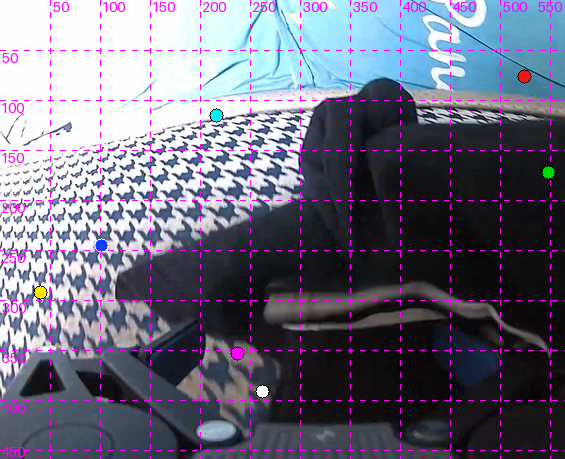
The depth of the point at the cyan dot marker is 36.3 centimeters.
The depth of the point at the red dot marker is 29.8 centimeters.
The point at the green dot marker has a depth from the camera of 9.7 centimeters.
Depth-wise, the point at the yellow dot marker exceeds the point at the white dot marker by 7.3 centimeters.
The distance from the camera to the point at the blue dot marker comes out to 24.8 centimeters.
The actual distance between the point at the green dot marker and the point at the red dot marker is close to 29.6 centimeters.
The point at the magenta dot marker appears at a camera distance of 17.0 centimeters.
